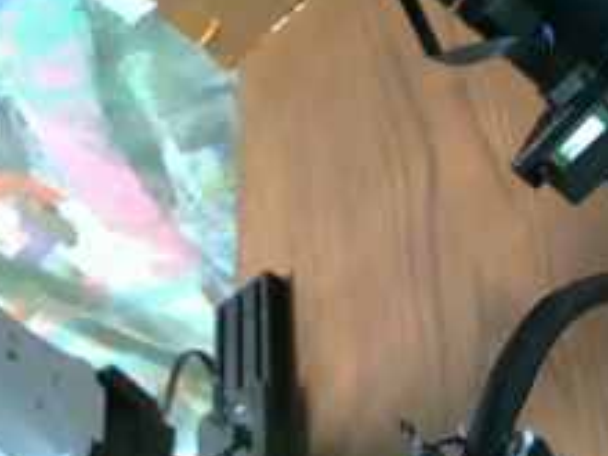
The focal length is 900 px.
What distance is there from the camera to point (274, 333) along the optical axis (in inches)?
26.16

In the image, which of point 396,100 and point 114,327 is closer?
point 396,100

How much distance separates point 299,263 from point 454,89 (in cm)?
18.0

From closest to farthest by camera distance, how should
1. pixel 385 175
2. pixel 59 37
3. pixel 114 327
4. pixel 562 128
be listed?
pixel 562 128 < pixel 385 175 < pixel 59 37 < pixel 114 327

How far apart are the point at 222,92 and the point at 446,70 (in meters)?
0.42

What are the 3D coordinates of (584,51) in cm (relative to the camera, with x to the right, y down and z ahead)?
(9.4, -5.9, 28.7)

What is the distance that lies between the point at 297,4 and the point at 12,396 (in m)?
0.61

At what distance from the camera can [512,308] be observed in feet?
1.69

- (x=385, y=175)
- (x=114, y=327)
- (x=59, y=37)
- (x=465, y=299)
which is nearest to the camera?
(x=465, y=299)

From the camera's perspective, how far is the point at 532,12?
287mm

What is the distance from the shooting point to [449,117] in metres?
0.65

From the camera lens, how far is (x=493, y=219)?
56.4 centimetres

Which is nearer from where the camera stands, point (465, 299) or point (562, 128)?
point (562, 128)

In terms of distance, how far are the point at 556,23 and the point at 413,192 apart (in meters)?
0.36

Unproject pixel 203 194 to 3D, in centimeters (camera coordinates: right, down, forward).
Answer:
(-11.8, -4.2, 114.4)

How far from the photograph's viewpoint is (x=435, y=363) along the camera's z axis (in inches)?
21.40

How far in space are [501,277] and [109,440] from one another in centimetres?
23.5

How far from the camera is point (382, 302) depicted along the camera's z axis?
60.9 centimetres

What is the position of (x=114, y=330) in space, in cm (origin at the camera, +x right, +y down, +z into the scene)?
(-25.2, 13.9, 130.5)

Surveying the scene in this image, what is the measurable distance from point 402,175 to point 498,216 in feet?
0.39

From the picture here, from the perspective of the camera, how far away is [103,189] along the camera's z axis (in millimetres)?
1133

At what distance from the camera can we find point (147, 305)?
1.27 metres

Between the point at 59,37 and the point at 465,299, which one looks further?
the point at 59,37
